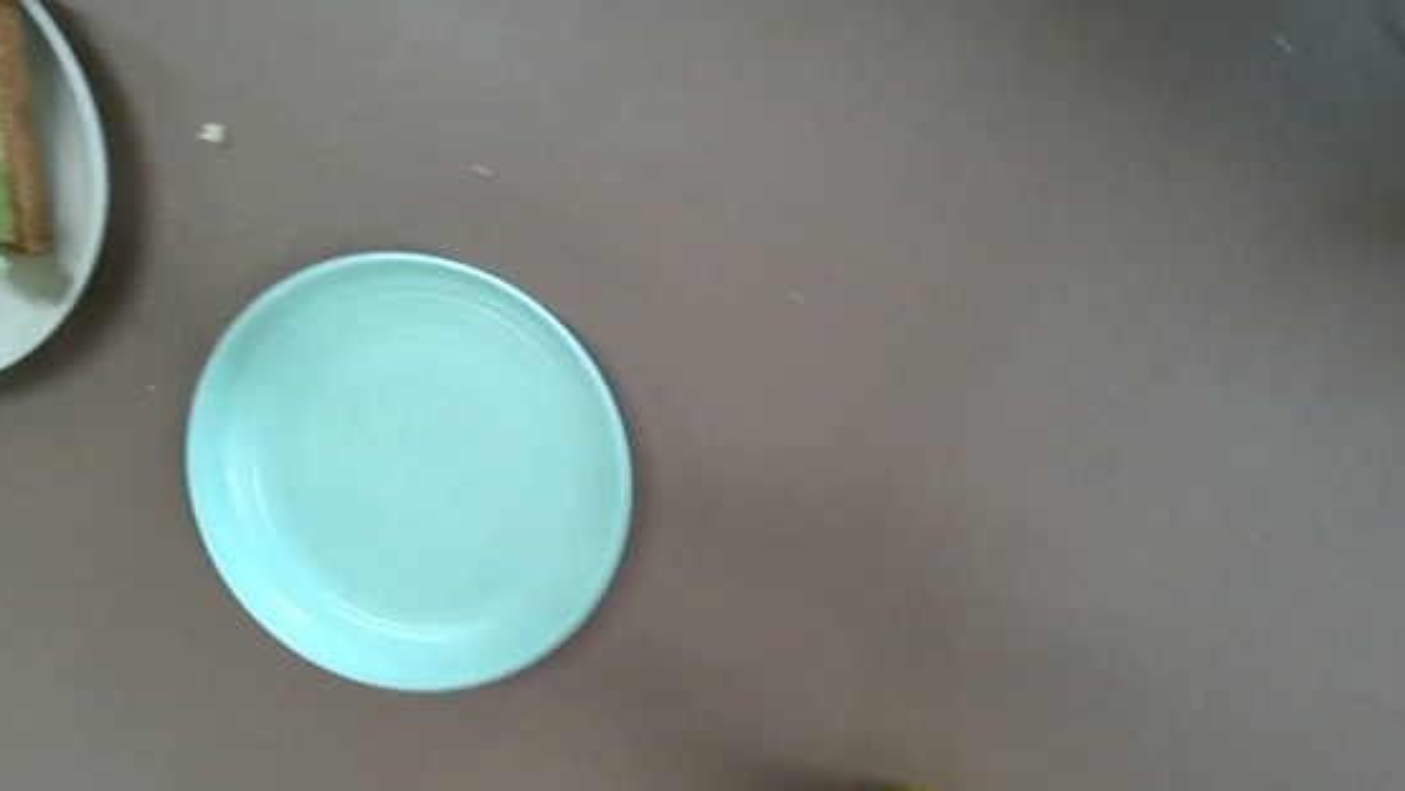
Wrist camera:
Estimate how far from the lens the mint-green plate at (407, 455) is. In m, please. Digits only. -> 0.453
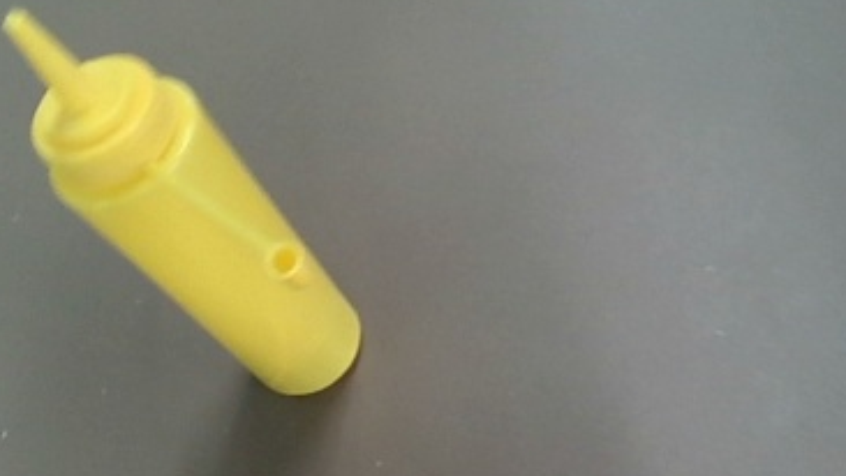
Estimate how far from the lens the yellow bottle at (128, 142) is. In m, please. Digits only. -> 0.237
